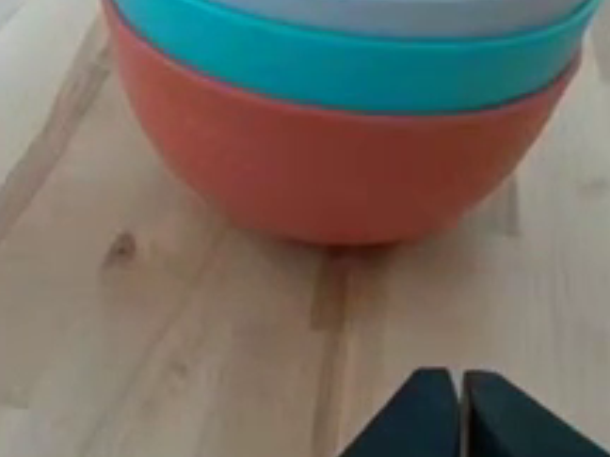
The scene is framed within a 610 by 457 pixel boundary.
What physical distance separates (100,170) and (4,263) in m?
0.050

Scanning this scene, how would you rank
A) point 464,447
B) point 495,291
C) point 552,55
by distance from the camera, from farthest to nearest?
point 495,291
point 552,55
point 464,447

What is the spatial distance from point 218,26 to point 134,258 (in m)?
0.077

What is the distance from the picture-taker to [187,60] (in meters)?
0.240

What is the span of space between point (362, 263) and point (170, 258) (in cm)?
5.7

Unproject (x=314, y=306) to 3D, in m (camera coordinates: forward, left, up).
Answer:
(0.259, -0.003, -0.022)

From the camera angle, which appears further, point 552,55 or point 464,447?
point 552,55

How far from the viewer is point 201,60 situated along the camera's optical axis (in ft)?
0.776

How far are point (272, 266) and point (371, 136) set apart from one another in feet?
0.183

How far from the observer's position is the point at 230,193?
0.876 ft

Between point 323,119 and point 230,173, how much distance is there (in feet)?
0.122

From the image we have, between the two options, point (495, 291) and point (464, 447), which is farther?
point (495, 291)

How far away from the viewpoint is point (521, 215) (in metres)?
0.302

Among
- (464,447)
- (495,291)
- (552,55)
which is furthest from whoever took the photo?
(495,291)

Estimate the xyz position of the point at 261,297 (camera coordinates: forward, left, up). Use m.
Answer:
(0.261, 0.012, -0.020)

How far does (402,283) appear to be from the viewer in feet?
0.889

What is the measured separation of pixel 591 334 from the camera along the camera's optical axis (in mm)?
260

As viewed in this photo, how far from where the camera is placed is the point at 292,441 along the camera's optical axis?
222 mm

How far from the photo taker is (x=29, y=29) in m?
0.363

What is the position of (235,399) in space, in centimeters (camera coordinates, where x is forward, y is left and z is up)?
(23.1, 1.7, -4.3)

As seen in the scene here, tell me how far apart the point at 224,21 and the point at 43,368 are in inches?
3.83

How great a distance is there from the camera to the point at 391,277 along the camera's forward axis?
0.273m
